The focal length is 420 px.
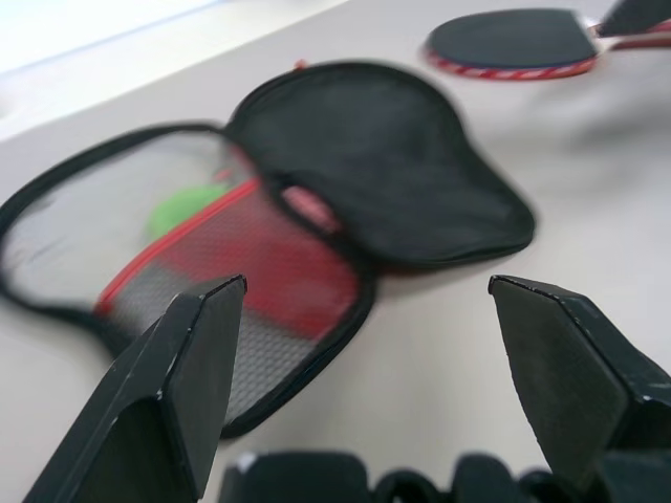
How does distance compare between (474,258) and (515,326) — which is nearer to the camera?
(515,326)

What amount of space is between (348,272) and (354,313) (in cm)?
2.3

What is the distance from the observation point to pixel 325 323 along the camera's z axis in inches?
7.86

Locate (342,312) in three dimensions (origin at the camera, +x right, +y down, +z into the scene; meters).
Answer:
(0.003, 0.029, 0.202)

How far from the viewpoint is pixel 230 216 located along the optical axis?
0.748ft

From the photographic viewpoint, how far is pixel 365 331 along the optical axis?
0.20 metres

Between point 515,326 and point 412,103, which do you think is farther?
point 412,103

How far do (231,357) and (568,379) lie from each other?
0.07 meters

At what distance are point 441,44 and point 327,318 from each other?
341 millimetres

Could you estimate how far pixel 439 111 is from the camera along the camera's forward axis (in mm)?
303

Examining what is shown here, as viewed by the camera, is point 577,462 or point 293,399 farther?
point 293,399

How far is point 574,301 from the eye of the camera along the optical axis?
0.07 meters

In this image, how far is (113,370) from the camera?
6.3 cm

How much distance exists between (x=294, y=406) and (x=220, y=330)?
0.362 feet

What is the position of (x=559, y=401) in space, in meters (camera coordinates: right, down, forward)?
(0.041, 0.027, 0.075)

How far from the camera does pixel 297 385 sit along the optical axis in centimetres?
18.4

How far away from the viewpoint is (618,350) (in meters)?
0.07
